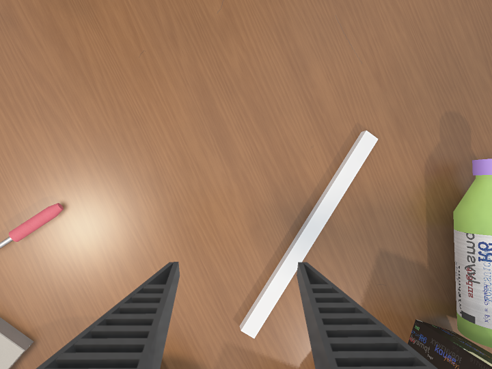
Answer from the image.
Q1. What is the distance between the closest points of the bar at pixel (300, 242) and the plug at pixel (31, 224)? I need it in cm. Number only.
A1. 17

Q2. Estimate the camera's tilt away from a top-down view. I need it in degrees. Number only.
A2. 9

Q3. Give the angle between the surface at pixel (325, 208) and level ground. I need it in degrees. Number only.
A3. 0

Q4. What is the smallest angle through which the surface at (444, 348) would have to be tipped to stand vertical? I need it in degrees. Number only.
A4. 0

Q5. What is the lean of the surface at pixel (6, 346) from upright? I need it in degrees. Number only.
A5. 90

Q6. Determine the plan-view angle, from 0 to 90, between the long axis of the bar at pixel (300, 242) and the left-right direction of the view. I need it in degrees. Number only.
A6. 57

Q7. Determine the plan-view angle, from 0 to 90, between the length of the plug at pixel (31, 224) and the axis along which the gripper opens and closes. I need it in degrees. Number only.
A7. 35

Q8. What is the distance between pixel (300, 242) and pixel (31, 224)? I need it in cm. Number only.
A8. 21

